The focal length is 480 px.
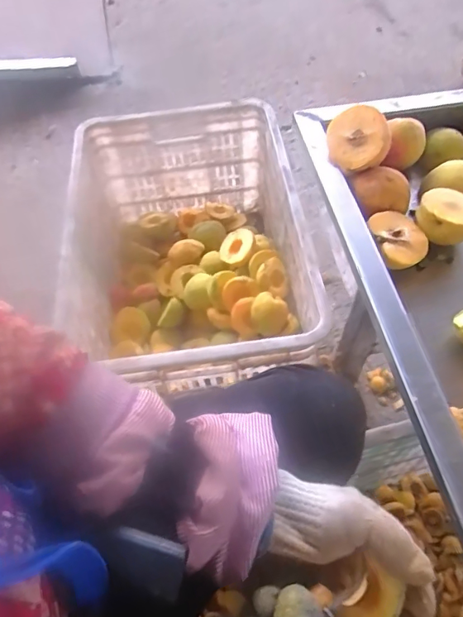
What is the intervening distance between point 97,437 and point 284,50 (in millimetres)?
1716

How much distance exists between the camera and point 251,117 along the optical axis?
887 mm

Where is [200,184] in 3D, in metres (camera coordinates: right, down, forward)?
(-0.064, -0.258, 0.987)

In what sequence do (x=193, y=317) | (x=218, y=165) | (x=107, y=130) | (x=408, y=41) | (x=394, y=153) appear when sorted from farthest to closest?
(x=408, y=41) → (x=218, y=165) → (x=107, y=130) → (x=193, y=317) → (x=394, y=153)

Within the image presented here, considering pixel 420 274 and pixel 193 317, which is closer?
pixel 420 274

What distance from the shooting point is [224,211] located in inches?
40.51

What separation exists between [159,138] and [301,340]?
0.534m

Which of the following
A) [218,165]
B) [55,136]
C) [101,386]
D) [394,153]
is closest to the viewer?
[101,386]

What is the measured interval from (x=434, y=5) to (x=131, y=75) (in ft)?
3.300

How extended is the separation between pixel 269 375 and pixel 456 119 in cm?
41.6

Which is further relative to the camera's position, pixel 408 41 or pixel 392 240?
pixel 408 41

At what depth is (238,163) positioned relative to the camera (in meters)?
0.974

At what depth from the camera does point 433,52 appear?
150.5 cm

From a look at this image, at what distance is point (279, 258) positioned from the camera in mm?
793

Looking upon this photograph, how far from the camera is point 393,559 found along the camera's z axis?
0.288 m

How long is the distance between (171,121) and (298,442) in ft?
2.294

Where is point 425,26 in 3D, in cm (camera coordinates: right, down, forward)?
(62.0, -90.0, 152.1)

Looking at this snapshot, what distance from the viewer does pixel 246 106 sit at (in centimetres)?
87.5

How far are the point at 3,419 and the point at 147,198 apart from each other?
0.803 metres

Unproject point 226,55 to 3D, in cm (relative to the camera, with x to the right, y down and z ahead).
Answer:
(-1.7, -79.0, 148.7)

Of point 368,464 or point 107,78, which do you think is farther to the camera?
point 107,78

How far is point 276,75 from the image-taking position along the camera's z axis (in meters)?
1.496

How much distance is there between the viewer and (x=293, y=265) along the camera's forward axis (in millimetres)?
709
